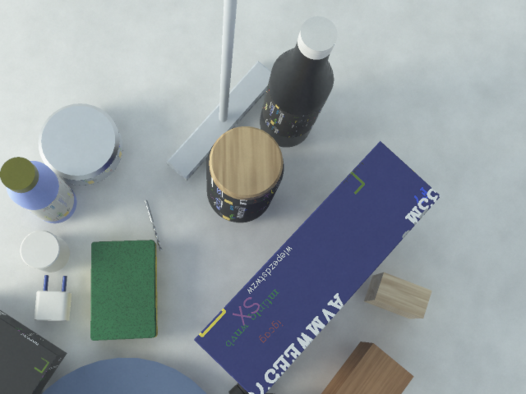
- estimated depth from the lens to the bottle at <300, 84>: 0.569 m
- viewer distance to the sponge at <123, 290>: 0.660 m
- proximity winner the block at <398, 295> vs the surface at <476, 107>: the block at <398, 295>
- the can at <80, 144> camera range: 0.676 m
